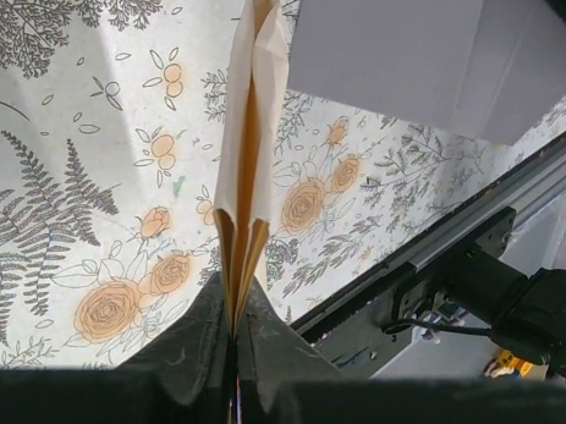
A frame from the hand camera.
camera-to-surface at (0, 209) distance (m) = 0.219
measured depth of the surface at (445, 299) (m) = 0.580
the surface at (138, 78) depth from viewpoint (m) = 0.238
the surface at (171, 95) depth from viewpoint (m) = 0.254
